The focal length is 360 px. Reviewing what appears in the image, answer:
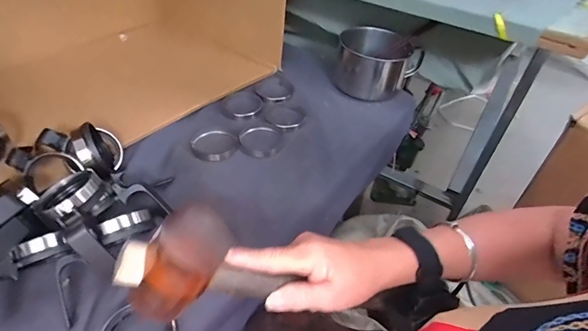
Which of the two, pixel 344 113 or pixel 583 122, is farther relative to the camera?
pixel 344 113

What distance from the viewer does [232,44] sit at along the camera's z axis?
796 millimetres

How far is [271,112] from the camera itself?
2.064 ft

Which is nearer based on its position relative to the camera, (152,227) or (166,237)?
(166,237)

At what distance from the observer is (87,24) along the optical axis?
29.24 inches

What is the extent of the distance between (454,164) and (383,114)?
3.072 ft

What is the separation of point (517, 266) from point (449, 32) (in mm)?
408

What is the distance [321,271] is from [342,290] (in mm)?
26

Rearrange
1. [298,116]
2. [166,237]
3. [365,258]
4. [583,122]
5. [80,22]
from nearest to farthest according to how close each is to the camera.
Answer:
1. [166,237]
2. [365,258]
3. [583,122]
4. [298,116]
5. [80,22]

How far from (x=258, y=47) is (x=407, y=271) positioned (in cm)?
58.9

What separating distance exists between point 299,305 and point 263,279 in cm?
3.9

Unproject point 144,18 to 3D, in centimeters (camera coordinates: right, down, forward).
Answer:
(-33.6, -33.0, 80.2)

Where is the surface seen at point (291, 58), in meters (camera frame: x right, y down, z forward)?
(-0.006, -0.228, 0.761)

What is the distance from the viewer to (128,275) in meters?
0.26

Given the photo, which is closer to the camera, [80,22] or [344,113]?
[344,113]

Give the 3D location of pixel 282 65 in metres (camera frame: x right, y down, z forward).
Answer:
(-0.022, -0.204, 0.724)

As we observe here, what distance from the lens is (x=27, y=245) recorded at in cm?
36.0

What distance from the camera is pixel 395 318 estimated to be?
0.34 meters

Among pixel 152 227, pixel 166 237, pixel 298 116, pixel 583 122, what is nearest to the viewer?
pixel 166 237

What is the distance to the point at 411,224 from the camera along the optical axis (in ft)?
2.18

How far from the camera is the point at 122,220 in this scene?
0.39 meters

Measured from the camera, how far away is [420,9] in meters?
0.56

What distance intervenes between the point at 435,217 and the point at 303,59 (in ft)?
2.17
